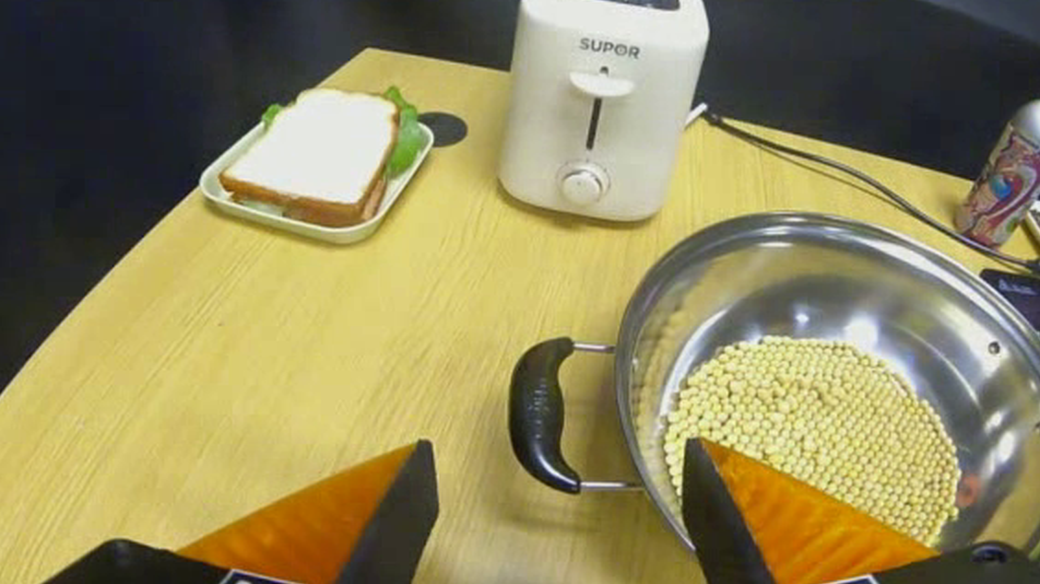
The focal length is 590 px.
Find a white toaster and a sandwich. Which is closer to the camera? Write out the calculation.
White toaster: pixel (614, 24), depth ~ 32.3 cm
Sandwich: pixel (336, 144), depth ~ 37.0 cm
Depths: 32.3 < 37.0
Closer to the camera: white toaster
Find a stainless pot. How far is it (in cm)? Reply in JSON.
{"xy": [786, 273], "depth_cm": 32.1}
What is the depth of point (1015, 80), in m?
0.59
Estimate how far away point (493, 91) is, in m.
0.55
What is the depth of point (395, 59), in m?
0.58
